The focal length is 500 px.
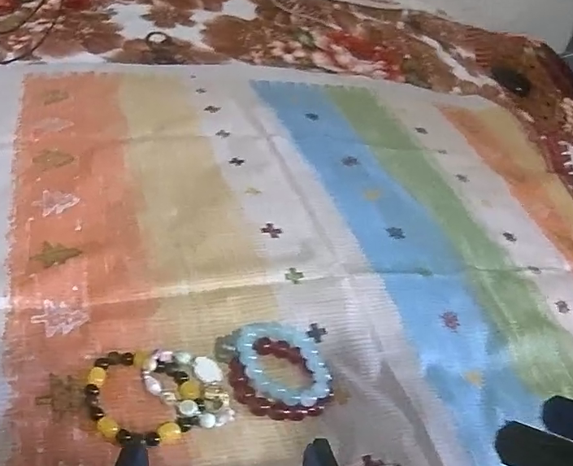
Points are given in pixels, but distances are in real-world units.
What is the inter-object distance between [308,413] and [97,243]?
0.225 metres

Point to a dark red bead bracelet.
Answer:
[253, 399]

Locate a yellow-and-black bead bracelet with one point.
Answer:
[127, 400]

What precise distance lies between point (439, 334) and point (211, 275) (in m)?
0.207

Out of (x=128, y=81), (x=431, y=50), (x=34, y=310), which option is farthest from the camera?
(x=431, y=50)

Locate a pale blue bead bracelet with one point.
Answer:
[281, 359]

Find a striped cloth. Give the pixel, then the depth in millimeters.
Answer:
(135,189), 468 millimeters

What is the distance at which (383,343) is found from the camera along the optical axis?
400mm

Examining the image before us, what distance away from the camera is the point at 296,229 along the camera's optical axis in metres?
0.477

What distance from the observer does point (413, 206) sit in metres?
0.574

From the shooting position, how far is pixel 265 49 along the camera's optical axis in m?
0.819

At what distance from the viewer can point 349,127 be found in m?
0.685

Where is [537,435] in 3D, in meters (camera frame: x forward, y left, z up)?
(0.168, -0.102, -0.074)

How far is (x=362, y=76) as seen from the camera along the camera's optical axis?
858 mm

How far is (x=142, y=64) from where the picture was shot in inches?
27.12

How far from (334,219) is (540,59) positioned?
0.910 meters

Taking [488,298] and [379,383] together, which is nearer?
[379,383]

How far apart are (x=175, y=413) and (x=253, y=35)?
0.704 m

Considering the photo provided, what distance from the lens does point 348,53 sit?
2.906 feet

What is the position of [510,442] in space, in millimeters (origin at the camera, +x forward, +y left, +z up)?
(173, -92, -78)

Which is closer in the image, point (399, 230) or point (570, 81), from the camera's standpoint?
point (399, 230)

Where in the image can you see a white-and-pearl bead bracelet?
(188, 388)
